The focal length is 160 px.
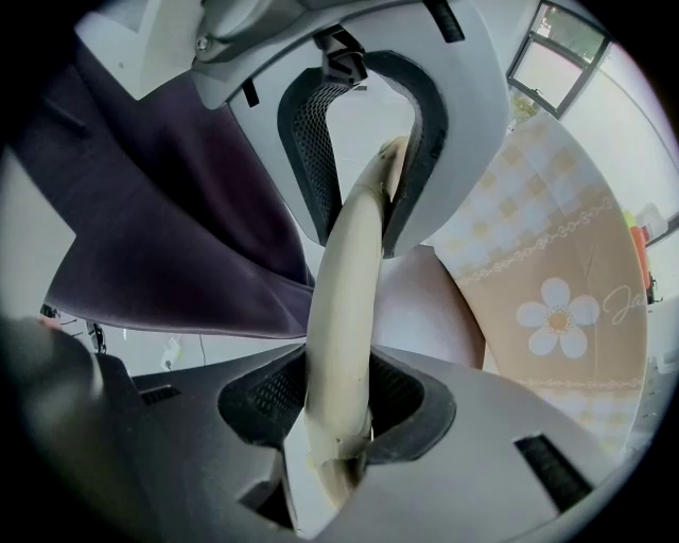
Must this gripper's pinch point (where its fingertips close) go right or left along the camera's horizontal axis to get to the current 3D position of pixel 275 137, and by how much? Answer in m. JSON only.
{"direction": "left", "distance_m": 0.022}

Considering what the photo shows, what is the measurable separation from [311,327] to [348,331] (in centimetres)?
2.3

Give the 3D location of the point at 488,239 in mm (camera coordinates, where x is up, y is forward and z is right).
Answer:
(62, 259, 308)

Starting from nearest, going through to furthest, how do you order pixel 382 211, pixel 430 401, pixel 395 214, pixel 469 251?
1. pixel 430 401
2. pixel 395 214
3. pixel 382 211
4. pixel 469 251

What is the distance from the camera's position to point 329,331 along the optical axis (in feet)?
0.25

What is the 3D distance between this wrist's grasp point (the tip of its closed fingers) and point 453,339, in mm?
394

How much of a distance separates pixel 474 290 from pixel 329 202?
39.1 centimetres

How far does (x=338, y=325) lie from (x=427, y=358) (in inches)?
2.11

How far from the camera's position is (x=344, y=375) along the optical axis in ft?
0.23

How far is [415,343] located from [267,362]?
0.37m

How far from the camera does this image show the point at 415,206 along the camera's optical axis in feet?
0.21

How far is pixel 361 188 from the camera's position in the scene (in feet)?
0.32

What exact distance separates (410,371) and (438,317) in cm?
36.1

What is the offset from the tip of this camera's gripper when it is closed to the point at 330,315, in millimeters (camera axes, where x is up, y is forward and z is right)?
(29, -27, 2)

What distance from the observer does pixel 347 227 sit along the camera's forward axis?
94 mm

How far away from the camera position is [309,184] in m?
0.07

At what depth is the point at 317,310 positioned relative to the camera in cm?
8.5

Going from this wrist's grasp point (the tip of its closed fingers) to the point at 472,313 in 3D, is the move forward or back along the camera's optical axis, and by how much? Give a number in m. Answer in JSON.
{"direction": "forward", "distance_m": 0.224}

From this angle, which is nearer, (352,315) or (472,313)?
(352,315)

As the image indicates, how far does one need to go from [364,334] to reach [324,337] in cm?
2.1

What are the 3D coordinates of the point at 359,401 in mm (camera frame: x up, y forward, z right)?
(-68, 68, 10)

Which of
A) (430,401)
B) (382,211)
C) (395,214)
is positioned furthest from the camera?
(382,211)

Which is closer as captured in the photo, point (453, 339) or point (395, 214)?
point (395, 214)

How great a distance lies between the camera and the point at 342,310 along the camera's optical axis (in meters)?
0.08

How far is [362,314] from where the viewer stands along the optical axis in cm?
8.1

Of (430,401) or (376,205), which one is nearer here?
(430,401)

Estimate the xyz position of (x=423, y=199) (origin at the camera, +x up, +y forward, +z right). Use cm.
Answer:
(3.0, 6.1, 3.6)
